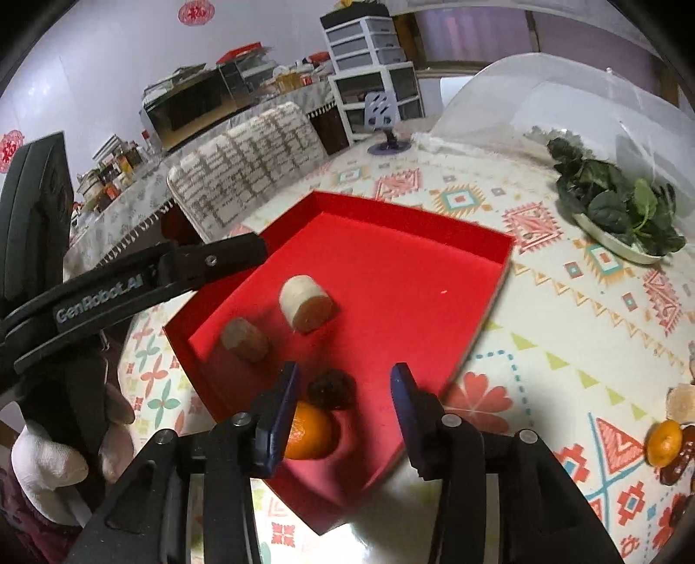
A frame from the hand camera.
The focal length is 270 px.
which of the dark plum at (332, 389) and the spot at pixel (187, 382) does the camera see from farther away
Answer in a sentence.
Of the dark plum at (332, 389) and the spot at pixel (187, 382), the more distant from the viewpoint is the spot at pixel (187, 382).
Quick one: depth of the orange at (308, 429)? Answer in a sentence.
Along the camera's viewing axis, the orange at (308, 429) is 0.135 m out.
Report the point-to-point distance between the dark plum at (332, 389) and the spot at pixel (318, 297). Answer in a sentence.
Going straight from the dark plum at (332, 389) to the spot at pixel (318, 297) covers 0.070 m.
Say which is nearer to the lens: the spot at pixel (337, 183) or the spot at pixel (351, 460). Answer in a sentence.
Of the spot at pixel (337, 183) and the spot at pixel (351, 460), the one in front from the camera's view is the spot at pixel (351, 460).
Which is farther away in this picture, the spot at pixel (478, 444) or the spot at pixel (447, 153)? Answer in a sentence.
Between the spot at pixel (447, 153) and the spot at pixel (478, 444), the one that lies farther from the camera is the spot at pixel (447, 153).
Tell me how far into the scene the spot at pixel (318, 297) sits, measured from the camera. Answer in a sentence.
The distance between the lens and the spot at pixel (318, 297) is 0.194 m.
Depth to the spot at pixel (351, 166), please. Answer in a sentence.
The spot at pixel (351, 166) lies at roughly 0.412 m from the camera.
